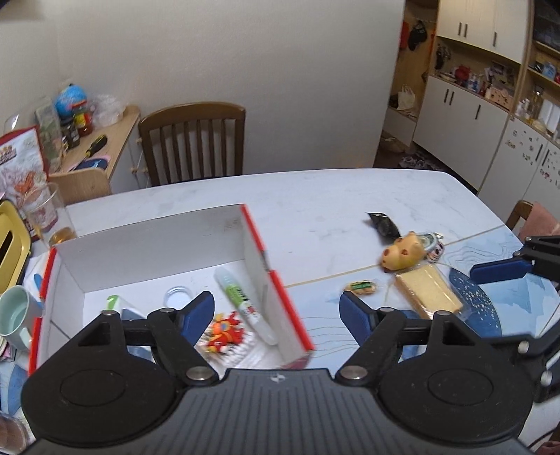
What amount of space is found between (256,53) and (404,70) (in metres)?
2.504

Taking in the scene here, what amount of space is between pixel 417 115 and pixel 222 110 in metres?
2.411

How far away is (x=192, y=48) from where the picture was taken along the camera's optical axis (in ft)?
2.726

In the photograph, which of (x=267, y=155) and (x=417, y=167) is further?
(x=417, y=167)

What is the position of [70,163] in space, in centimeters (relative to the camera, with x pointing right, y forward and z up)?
(-61.7, 58.1, 20.4)

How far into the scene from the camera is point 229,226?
13.89 inches

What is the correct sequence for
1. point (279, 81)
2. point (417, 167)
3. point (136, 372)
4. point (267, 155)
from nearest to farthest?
point (136, 372)
point (279, 81)
point (267, 155)
point (417, 167)

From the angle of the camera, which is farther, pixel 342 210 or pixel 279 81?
pixel 279 81

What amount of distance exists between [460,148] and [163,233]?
257.9 centimetres

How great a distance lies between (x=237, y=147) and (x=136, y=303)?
905 mm

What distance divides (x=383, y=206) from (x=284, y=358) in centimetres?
39.9

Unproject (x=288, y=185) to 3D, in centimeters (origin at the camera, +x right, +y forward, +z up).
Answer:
(2.6, 57.2, 10.4)

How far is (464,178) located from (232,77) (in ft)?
7.160

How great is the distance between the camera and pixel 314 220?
49.0 cm

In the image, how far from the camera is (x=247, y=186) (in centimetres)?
55.9

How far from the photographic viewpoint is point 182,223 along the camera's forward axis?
0.323m

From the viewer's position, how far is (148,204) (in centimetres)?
49.5

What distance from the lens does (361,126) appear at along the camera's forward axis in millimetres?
1336

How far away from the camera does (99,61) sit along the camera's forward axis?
27.83 inches

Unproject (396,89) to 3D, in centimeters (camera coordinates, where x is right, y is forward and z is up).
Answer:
(147.5, 265.4, 176.5)

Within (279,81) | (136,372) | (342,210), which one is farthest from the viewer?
(279,81)

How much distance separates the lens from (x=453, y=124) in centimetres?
191.1
